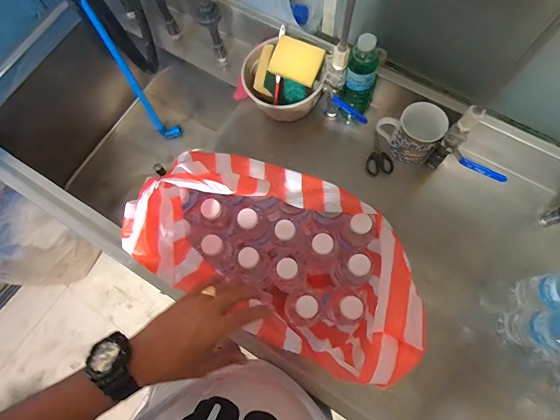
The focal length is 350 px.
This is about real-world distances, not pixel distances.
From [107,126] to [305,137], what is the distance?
0.731 metres

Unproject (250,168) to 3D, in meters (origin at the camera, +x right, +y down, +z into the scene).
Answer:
(-0.045, -0.064, 0.530)

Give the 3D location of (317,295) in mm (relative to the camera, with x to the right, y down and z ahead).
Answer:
(71, 161, 657)

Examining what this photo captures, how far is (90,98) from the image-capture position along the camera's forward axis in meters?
1.054

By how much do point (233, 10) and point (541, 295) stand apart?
82.3 centimetres

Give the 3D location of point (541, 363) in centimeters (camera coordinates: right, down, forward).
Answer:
(47.4, 27.8, 63.4)

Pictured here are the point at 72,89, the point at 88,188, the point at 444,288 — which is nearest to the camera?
the point at 444,288

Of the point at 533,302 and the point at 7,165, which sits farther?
the point at 7,165

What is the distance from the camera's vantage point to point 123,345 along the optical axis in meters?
0.385

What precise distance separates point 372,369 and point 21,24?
1.324 m

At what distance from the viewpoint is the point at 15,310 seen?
1469 mm

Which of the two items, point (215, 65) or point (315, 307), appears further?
point (215, 65)

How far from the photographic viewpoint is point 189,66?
109.3 centimetres

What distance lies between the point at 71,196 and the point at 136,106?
37.0 cm

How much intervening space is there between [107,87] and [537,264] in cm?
123.8

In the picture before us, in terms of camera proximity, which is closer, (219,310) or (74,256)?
(219,310)

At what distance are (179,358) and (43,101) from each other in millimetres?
895

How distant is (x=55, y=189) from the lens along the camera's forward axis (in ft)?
3.585

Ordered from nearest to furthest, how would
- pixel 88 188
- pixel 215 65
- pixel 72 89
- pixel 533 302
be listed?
1. pixel 533 302
2. pixel 215 65
3. pixel 72 89
4. pixel 88 188

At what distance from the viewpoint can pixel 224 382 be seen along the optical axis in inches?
17.35

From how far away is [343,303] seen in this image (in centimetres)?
49.7

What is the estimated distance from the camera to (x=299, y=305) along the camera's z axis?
19.57 inches

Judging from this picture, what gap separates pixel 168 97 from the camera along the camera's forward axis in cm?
120.1
